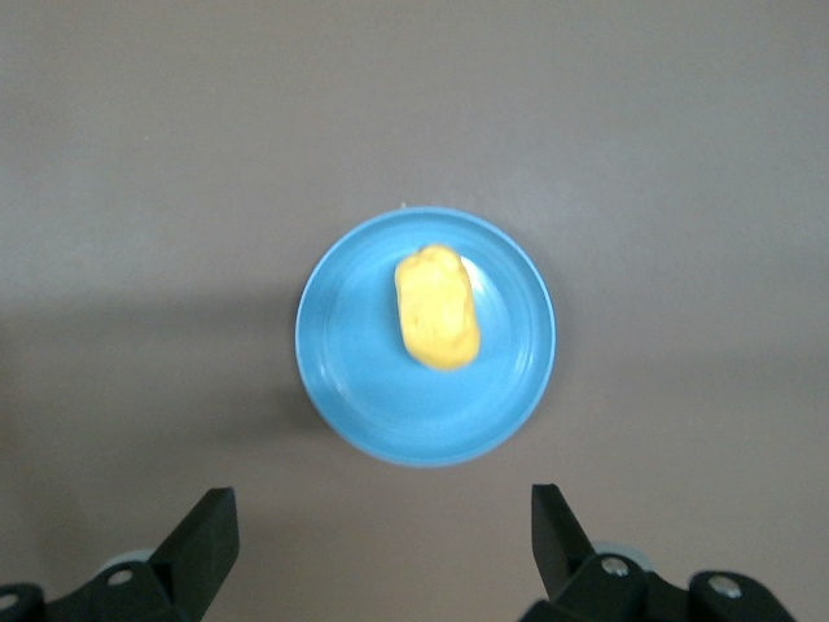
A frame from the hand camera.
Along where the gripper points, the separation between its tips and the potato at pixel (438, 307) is 202 millimeters.
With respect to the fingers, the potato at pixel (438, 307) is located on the right.
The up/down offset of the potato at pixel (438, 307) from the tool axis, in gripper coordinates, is 40 millimeters up.
